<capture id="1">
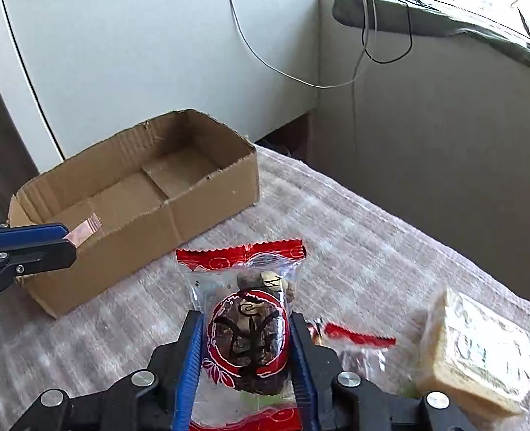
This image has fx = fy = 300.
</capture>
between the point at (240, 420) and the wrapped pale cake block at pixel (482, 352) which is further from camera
wrapped pale cake block at pixel (482, 352)
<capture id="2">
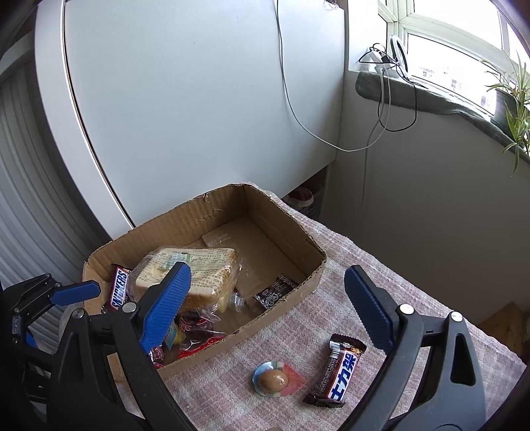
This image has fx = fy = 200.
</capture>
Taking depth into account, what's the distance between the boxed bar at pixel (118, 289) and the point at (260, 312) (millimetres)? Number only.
178
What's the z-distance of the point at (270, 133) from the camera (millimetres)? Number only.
393
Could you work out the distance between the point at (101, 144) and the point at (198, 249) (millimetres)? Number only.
184
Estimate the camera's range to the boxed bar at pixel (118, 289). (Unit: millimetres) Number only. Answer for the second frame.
190
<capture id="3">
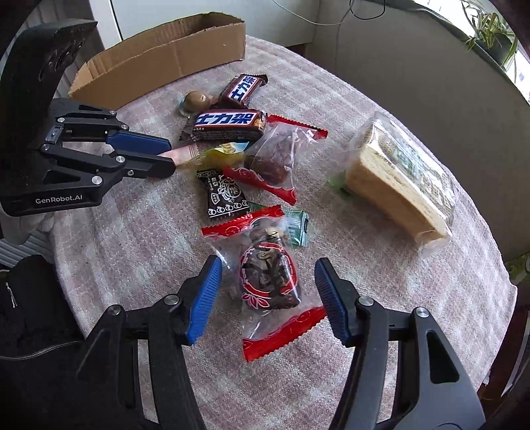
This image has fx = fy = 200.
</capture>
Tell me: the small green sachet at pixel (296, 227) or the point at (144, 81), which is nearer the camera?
small green sachet at pixel (296, 227)
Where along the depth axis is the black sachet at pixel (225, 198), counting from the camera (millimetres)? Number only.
141
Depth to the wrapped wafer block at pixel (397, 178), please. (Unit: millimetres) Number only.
125
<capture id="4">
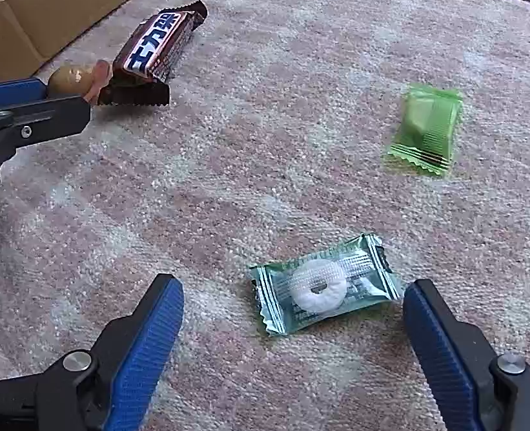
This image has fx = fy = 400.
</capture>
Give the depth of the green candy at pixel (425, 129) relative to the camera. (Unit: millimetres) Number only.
147
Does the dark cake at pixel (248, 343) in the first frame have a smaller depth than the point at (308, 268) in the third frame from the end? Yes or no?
yes
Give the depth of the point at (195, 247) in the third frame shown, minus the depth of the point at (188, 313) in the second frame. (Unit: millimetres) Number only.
-35
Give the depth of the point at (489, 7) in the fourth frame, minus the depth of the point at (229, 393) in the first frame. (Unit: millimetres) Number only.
85
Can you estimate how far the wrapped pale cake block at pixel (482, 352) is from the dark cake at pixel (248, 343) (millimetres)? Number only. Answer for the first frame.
184
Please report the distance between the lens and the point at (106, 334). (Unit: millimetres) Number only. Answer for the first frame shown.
219
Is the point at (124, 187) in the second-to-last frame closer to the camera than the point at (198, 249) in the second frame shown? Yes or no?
yes
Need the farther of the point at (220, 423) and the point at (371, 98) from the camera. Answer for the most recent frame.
point at (371, 98)
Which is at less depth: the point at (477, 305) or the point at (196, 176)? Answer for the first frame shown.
point at (477, 305)
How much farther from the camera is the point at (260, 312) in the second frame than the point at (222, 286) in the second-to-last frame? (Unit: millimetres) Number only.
78
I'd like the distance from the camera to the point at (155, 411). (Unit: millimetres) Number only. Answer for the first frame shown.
64
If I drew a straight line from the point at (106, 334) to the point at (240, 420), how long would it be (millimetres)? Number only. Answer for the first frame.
178
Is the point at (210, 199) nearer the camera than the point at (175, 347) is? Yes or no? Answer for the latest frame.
no
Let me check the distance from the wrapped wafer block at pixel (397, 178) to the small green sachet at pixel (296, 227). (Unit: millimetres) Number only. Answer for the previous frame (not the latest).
84
